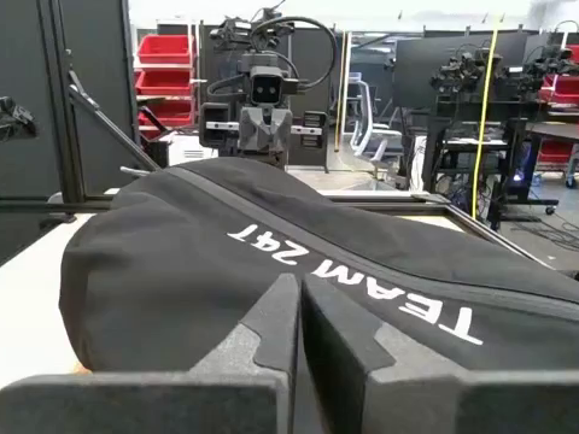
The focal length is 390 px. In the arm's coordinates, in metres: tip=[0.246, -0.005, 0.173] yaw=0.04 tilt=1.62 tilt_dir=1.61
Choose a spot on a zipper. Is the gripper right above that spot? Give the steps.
Zipper: at (542, 305)
Where the gripper would land: below the picture
Error right in the picture ≈ 0.182 m
Error up in the picture ≈ 0.132 m
Picture right, in the arm's axes = (cos(yaw), sin(yaw)) = (cos(0.04), sin(0.04)) = (0.999, 0.040)
Picture up, in the arm's axes = (-sin(yaw), cos(yaw)) = (-0.040, 0.999)
Move = error right × picture right + error up × picture up = 0.182 × (0.999, 0.040) + 0.132 × (-0.040, 0.999) = (0.177, 0.139) m
New position = tip + move = (0.246, -0.005) + (0.177, 0.139) = (0.423, 0.134) m
Length of the move = √(0.177² + 0.139²) = 0.225 m
Lined up (within 0.02 m)? 0.225 ≥ 0.02, so no
